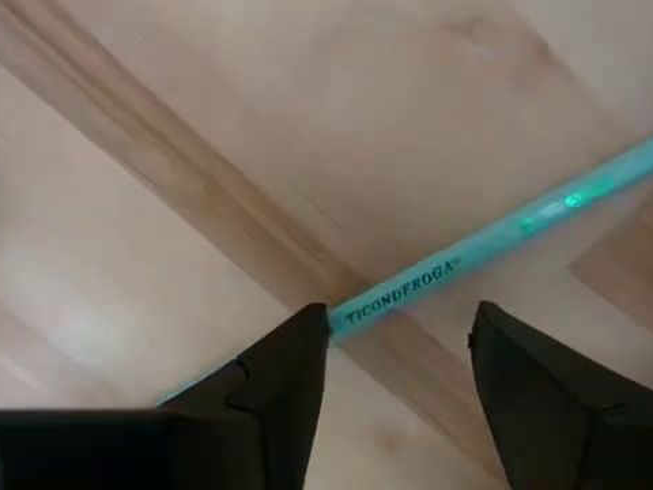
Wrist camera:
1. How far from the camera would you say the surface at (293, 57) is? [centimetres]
9.9
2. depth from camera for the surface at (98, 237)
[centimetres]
11.6
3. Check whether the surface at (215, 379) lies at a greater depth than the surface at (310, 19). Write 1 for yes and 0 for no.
0
